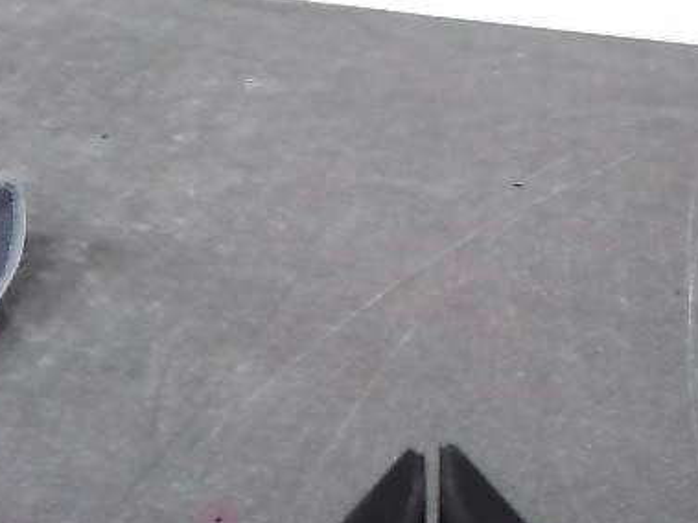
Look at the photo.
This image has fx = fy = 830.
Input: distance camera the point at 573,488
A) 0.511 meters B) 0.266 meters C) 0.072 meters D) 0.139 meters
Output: B
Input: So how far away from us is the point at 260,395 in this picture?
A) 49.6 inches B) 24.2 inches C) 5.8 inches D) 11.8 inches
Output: D
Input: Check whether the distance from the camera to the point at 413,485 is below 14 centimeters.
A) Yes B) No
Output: A
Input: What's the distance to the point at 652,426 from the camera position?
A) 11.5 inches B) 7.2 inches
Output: A
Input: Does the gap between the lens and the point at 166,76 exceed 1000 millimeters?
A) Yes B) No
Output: B
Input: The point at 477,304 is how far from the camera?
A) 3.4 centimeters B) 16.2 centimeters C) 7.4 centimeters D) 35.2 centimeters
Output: D
